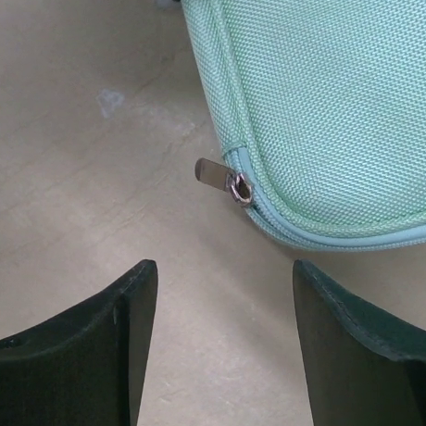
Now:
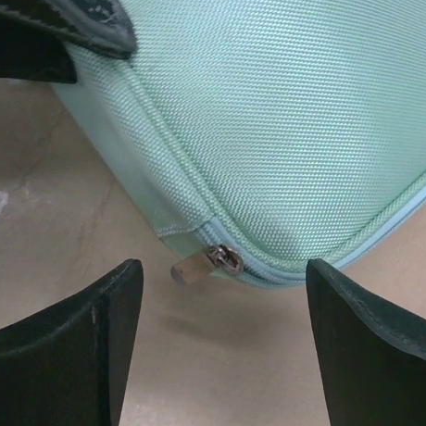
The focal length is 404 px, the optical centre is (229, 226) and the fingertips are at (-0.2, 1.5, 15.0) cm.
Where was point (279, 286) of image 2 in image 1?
[283, 237]
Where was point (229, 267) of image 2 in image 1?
[238, 197]
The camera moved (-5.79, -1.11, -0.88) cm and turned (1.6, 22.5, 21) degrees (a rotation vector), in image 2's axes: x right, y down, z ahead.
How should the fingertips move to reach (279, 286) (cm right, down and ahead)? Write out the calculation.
Match in image 1: (283, 237)
Lens distortion: small
Corrected for the turn = (283, 237) rotated by (-1.6, -22.5, -21) degrees = (128, 258)
Parallax in x = 128 - 279 = -151 px
Pixels from centre = 128 - 229 = -101 px
Depth = (focal length * move right - pixels from centre * move ahead) / parallax = (404 * (-5.79) - (-101) * (-0.88)) / (-151) = (-2339.16 - 88.88) / (-151) = -2428.04 / (-151) = 16.1 cm
Right of the camera = (x - centre x) * depth / focal length = (279 - 229) * 16.1 / 404 = 2.0 cm
Down from the camera = (y - centre y) * depth / focal length = (286 - 226) * 16.1 / 404 = 2.4 cm
Offset = (right, down, depth) - fingertips = (2.0, 2.4, 16.1) - (-0.2, 1.5, 15.0) = (2.2, 0.9, 1.1) cm
Would closing now pinch that exact spot? maybe
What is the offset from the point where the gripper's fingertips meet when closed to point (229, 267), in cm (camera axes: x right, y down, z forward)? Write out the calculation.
Match in image 1: (238, 197)
Lens distortion: small
Corrected for the turn = (238, 197) rotated by (-1.6, -22.5, -21) degrees = (66, 236)
Parallax in x = 66 - 229 = -163 px
Pixels from centre = 66 - 229 = -163 px
Depth = (focal length * move right - pixels from centre * move ahead) / parallax = (404 * (-5.79) - (-163) * (-0.88)) / (-163) = (-2339.16 - 143.44) / (-163) = -2482.6 / (-163) = 15.2 cm
Right of the camera = (x - centre x) * depth / focal length = (229 - 229) * 15.2 / 404 = 0.0 cm
Down from the camera = (y - centre y) * depth / focal length = (267 - 226) * 15.2 / 404 = 1.5 cm
Offset = (right, down, depth) - fingertips = (0.0, 1.5, 15.2) - (-0.2, 1.5, 15.0) = (0.2, 0.0, 0.2) cm
Would closing now pinch that exact spot? yes
